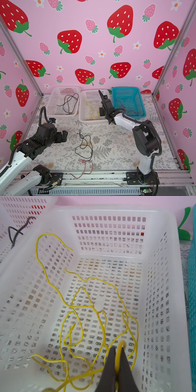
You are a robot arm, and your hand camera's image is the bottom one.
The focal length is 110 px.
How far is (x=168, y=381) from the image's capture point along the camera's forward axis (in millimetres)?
103

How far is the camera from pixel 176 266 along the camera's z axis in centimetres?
13.1

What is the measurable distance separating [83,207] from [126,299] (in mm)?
205

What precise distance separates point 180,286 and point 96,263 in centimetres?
21.4

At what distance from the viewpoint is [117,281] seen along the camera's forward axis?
261mm

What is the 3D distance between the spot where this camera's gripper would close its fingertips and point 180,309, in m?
0.084

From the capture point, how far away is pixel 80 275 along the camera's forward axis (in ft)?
0.957

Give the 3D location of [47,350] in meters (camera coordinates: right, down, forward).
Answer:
(-0.095, 0.102, 0.238)

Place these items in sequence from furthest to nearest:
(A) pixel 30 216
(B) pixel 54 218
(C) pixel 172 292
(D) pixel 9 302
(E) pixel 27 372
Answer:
(A) pixel 30 216
(B) pixel 54 218
(E) pixel 27 372
(D) pixel 9 302
(C) pixel 172 292

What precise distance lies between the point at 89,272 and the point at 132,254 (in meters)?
0.118

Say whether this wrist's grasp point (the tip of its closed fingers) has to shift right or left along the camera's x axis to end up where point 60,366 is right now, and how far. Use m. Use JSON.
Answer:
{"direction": "left", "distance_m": 0.082}

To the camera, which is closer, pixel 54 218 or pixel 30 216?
pixel 54 218

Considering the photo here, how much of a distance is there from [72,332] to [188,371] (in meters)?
0.198

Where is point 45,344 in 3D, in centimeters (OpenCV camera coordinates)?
(-10.0, 9.3, 24.3)

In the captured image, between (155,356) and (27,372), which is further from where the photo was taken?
(27,372)

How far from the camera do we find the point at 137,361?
184 millimetres

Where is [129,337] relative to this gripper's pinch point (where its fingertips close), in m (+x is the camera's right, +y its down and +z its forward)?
(0.046, 0.030, 0.110)

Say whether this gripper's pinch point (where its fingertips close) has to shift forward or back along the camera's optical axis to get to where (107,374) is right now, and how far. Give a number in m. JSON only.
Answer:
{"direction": "back", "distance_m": 0.028}

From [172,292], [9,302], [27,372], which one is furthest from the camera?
[27,372]

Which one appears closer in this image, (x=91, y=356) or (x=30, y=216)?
(x=91, y=356)

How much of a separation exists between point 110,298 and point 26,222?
1.148ft

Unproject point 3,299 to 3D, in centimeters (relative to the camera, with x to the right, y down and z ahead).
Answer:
(-13.8, 0.8, 19.3)

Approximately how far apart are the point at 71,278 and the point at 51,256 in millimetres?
63

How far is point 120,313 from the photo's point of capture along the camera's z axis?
226 millimetres

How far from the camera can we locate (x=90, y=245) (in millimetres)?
293

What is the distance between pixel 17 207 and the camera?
1.194ft

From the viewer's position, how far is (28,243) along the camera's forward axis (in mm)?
221
